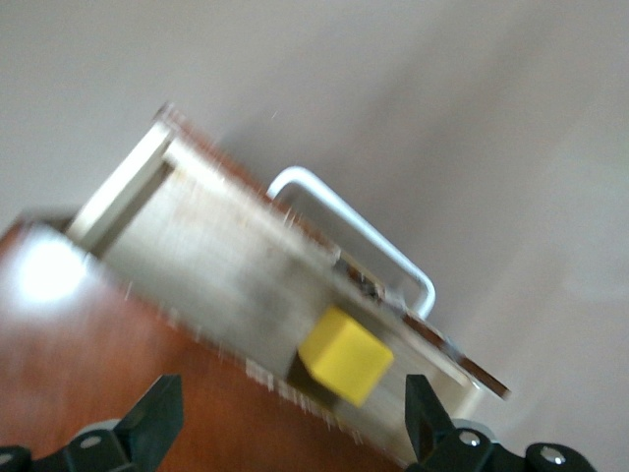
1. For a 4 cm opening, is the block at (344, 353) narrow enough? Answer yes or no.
No
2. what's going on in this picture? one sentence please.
a gripper is above an open wooden drawer with a yellow block inside, next to a shiny reddish-brown wooden top.
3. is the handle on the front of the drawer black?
no, the handle on the drawer is white.
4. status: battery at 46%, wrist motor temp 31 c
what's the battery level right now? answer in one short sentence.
the battery is at 46%.
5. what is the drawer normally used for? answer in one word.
storage
